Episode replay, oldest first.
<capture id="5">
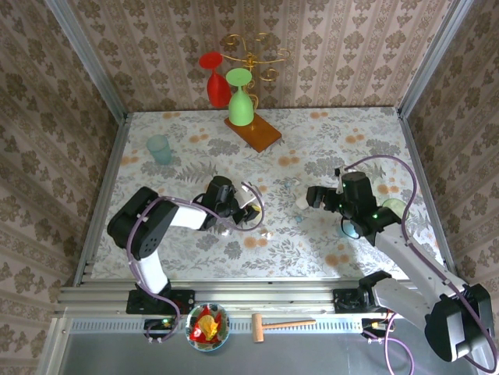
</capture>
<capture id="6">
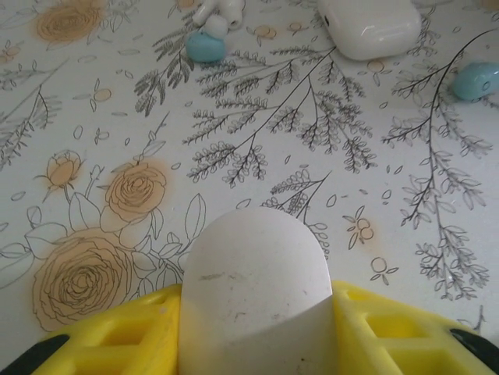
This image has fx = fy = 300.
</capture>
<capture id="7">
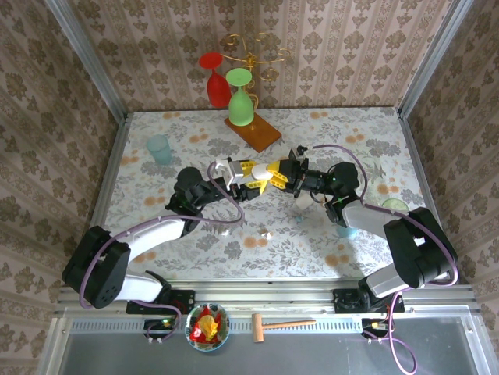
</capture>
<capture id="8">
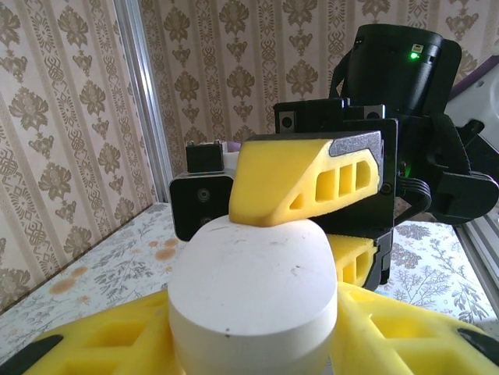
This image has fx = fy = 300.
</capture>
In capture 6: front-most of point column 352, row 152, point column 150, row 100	point column 352, row 152
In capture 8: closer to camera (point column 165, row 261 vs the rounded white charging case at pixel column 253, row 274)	the rounded white charging case at pixel column 253, row 274
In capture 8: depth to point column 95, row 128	657mm
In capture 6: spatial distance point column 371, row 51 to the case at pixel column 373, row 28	11mm
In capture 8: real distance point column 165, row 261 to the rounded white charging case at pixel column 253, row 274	547mm
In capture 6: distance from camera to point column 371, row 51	157mm
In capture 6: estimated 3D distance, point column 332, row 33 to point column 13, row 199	177mm
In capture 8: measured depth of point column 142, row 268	561mm
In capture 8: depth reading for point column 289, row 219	92mm
